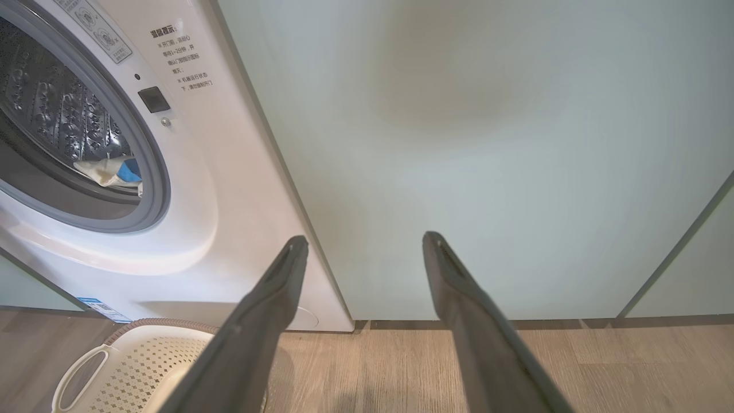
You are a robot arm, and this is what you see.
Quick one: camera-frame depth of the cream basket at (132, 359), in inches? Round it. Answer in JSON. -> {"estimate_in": 20}
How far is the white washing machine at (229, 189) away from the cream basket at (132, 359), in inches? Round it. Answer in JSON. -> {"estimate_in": 18}
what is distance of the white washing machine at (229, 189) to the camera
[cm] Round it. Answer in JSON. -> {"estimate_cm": 30}
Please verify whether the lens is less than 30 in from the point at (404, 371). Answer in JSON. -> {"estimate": true}
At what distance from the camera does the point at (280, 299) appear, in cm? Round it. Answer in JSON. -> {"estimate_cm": 8}
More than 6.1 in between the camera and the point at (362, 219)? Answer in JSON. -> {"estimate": true}
